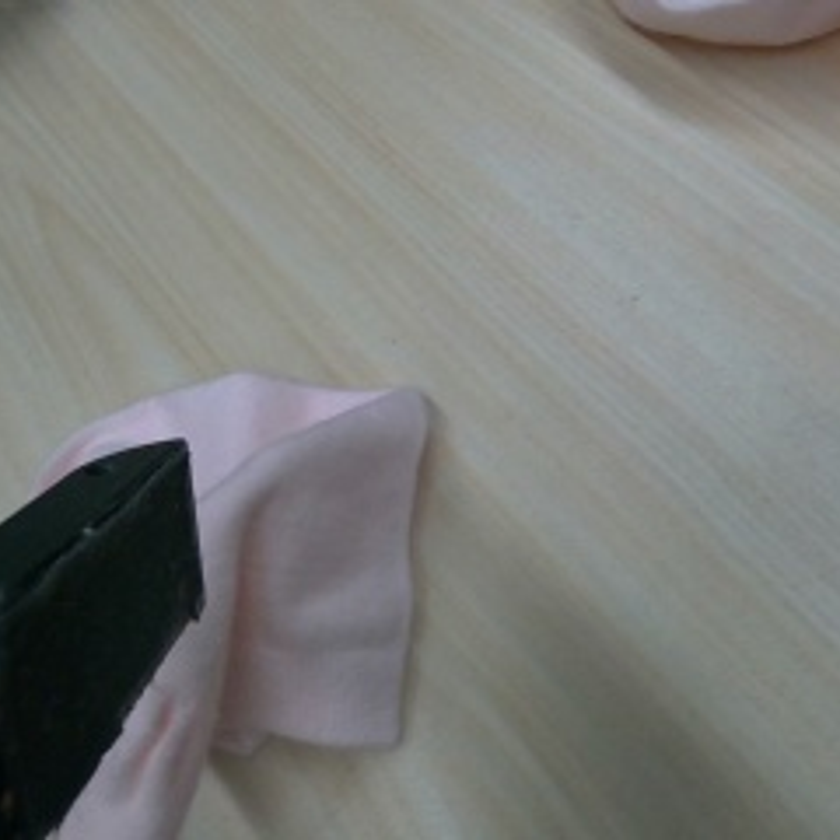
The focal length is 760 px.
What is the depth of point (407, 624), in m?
0.156
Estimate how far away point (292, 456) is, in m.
0.146
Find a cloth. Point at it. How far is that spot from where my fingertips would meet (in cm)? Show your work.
Where the fingertips would meet: at (548, 463), depth: about 11.2 cm
Cloth: at (285, 663), depth: about 14.4 cm
Forward = object depth - fingertip depth = 14.4 - 11.2 = 3.2 cm
Right of the fingertips: about -4.7 cm
Down from the fingertips: about 4.0 cm
Total distance = sqrt(forward^2 + right^2 + down^2) = sqrt(3.2^2 + (-4.7)^2 + 4.0^2) = 7.0 cm
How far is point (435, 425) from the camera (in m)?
0.174
